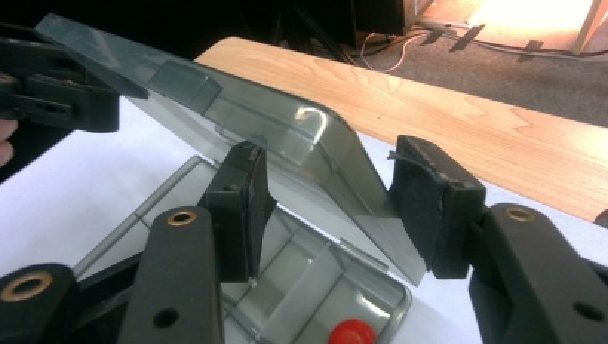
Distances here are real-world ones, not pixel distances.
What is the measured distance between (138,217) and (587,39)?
1553mm

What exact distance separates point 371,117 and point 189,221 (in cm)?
28.0

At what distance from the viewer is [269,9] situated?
50.57 inches

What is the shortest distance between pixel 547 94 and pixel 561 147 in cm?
110.2

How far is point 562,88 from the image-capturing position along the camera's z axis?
3.602ft

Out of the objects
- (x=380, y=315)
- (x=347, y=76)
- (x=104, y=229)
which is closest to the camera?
(x=380, y=315)

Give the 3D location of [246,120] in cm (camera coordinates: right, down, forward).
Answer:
(-1.5, -1.4, 8.7)

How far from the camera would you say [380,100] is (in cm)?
33.8

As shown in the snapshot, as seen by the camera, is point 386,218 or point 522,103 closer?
point 386,218

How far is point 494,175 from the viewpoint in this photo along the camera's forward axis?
0.816ft

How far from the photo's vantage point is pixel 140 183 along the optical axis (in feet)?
1.100

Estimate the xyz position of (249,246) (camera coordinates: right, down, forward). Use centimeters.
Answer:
(-1.3, 1.8, 7.8)

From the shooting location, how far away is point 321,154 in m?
0.076

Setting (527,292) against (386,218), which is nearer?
(527,292)

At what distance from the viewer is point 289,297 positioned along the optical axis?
177mm

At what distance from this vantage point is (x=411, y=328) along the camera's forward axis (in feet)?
0.606

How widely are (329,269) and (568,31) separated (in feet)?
5.182

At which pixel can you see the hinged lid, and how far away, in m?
[239, 113], 0.089 m
